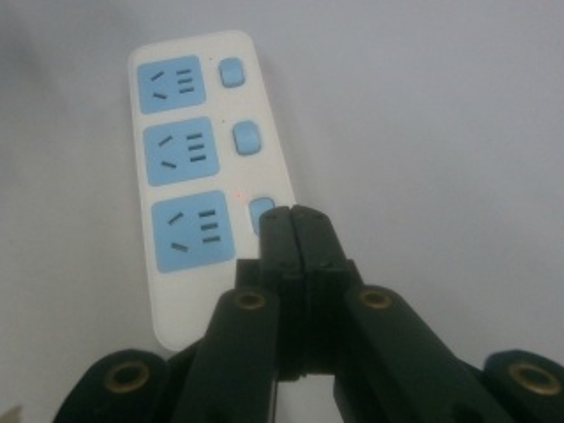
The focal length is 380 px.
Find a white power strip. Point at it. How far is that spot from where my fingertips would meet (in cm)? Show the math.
Where the fingertips would meet: at (287, 233), depth: about 11.2 cm
White power strip: at (208, 154), depth: about 18.6 cm
Forward = object depth - fingertip depth = 18.6 - 11.2 = 7.4 cm
Right of the fingertips: about -3.2 cm
Down from the fingertips: about -3.4 cm
Total distance = sqrt(forward^2 + right^2 + down^2) = sqrt(7.4^2 + (-3.2)^2 + (-3.4)^2) = 8.7 cm
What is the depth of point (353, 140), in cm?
22.1
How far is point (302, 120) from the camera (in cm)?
22.6
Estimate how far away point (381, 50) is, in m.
0.245
